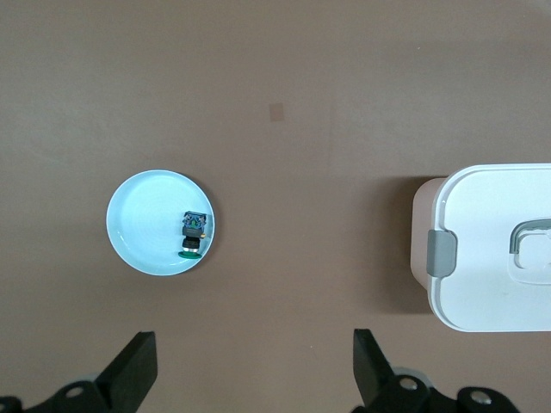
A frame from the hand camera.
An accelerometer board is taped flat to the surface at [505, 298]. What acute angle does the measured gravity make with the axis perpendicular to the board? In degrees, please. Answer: 1 deg
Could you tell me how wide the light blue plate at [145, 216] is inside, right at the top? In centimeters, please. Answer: 17.2 cm
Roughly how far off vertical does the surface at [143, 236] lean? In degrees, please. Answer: 88 deg
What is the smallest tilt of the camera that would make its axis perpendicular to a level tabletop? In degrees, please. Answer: 7 deg
